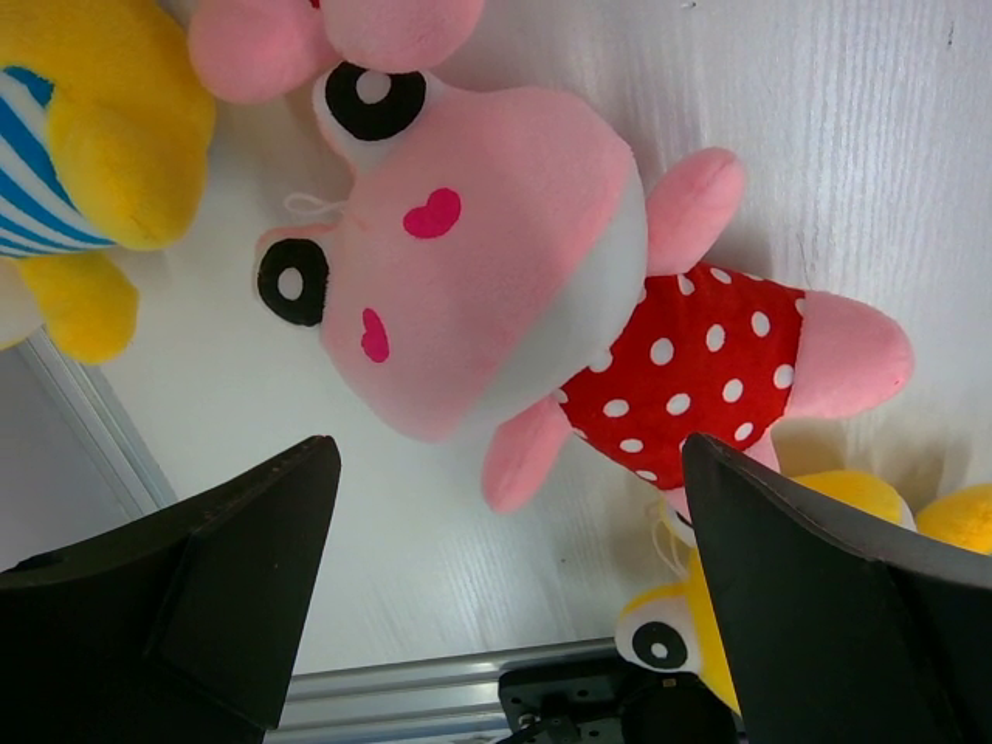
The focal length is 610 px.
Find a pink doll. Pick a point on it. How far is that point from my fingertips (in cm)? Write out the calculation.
Where the fingertips would meet: at (507, 451), depth ≈ 14.9 cm
Pink doll: at (498, 279), depth ≈ 16.2 cm
Ahead = object depth - fingertip depth = 16.2 - 14.9 = 1.3 cm
Right of the fingertips ≈ -0.2 cm
Down from the fingertips ≈ -4.4 cm
Distance = √(ahead² + right² + down²) = √(1.3² + (-0.2)² + (-4.4)²) = 4.6 cm
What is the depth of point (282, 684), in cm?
11.6
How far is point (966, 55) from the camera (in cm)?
19.9
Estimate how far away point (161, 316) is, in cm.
25.6
